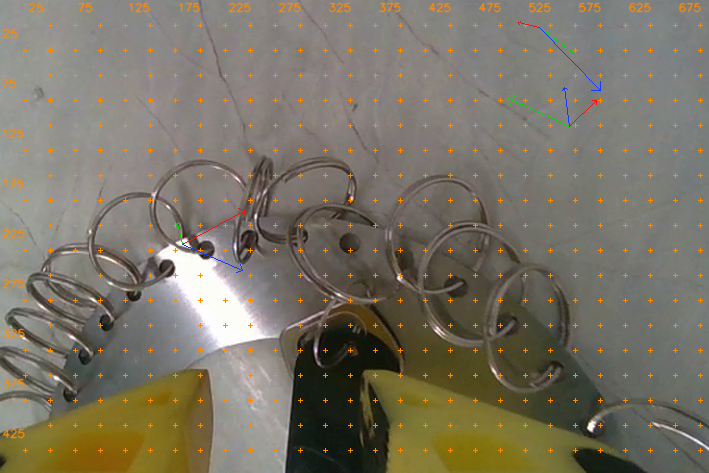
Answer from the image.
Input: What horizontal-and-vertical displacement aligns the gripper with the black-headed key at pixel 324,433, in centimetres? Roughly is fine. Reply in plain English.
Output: The lateral and vertical move bringing the gripper in line with the black-headed key at pixel 324,433 is 1 cm to the right and 2 cm down.
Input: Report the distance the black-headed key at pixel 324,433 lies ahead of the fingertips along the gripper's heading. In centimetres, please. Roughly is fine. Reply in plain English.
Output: The fingertips would draw even with the black-headed key at pixel 324,433 after a forward move of 1 cm.
